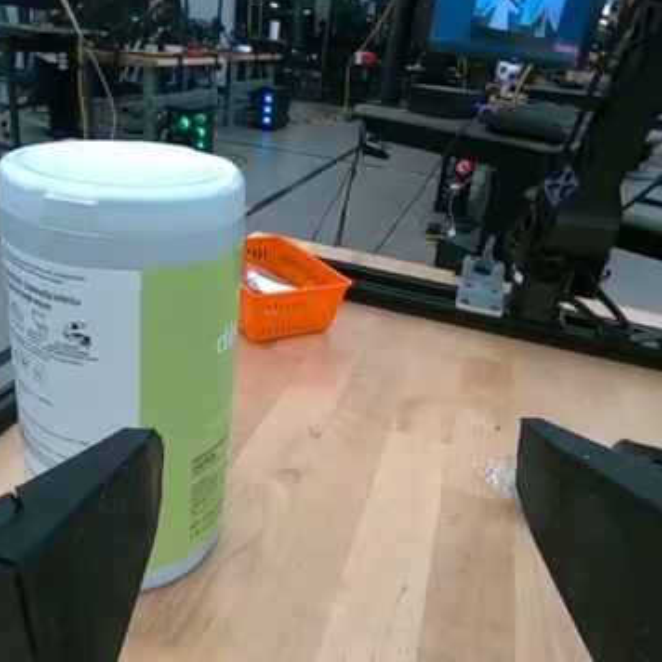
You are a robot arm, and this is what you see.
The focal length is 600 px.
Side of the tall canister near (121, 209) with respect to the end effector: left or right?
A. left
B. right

A.

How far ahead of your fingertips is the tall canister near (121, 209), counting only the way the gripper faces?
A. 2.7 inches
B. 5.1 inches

B.

